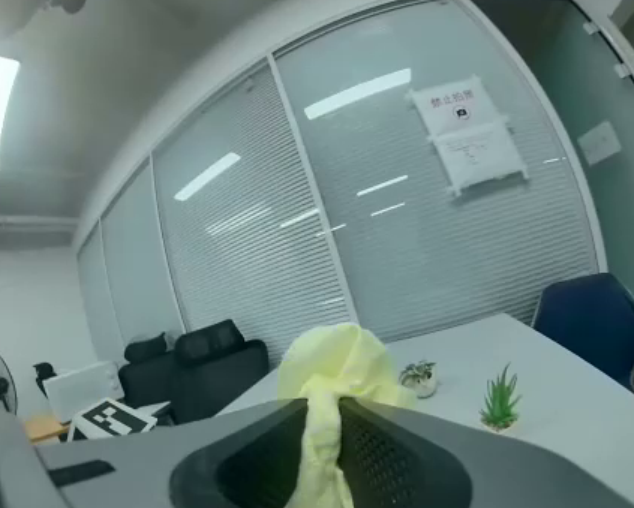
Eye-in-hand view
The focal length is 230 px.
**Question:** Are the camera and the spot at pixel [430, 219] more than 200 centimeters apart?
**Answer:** No.

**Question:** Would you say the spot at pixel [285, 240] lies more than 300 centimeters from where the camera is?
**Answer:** No.

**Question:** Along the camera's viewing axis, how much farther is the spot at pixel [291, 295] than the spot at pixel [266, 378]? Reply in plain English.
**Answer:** The additional distance from the camera to the spot at pixel [291, 295], beyond the spot at pixel [266, 378], is 18.2 centimeters.

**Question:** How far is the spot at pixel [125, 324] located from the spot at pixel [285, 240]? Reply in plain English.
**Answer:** Taking depth into account, the spot at pixel [125, 324] and the spot at pixel [285, 240] are 182.9 centimeters apart.

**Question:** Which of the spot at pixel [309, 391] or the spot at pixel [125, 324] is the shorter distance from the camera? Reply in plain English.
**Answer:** Between the spot at pixel [309, 391] and the spot at pixel [125, 324], the one closer to the camera is the spot at pixel [309, 391].

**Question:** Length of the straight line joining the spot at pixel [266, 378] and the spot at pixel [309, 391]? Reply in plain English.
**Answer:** The spot at pixel [266, 378] and the spot at pixel [309, 391] sit about 91.1 centimeters from each other.

